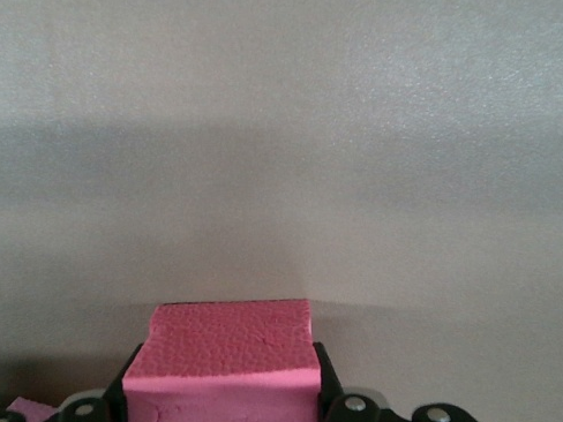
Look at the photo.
Query: How far away does pixel (267,345) sit from the point where this was shot? Answer in cm.
Result: 13.6
Query: Tell me the distance between the camera and pixel (54,34). Answer in cm.
Result: 15.8
Query: Of pixel (363,386) and pixel (398,27), which one is farther from the camera?
Result: pixel (363,386)
Query: Depth estimate for pixel (249,234), please. Answer in cm.
Result: 17.0
Query: Can you see whether pixel (185,353) or pixel (65,260) is farther from the camera?
Result: pixel (65,260)
Query: I'd like to know the distance between pixel (363,386) and pixel (54,34). Answer in cm.
Result: 18.2
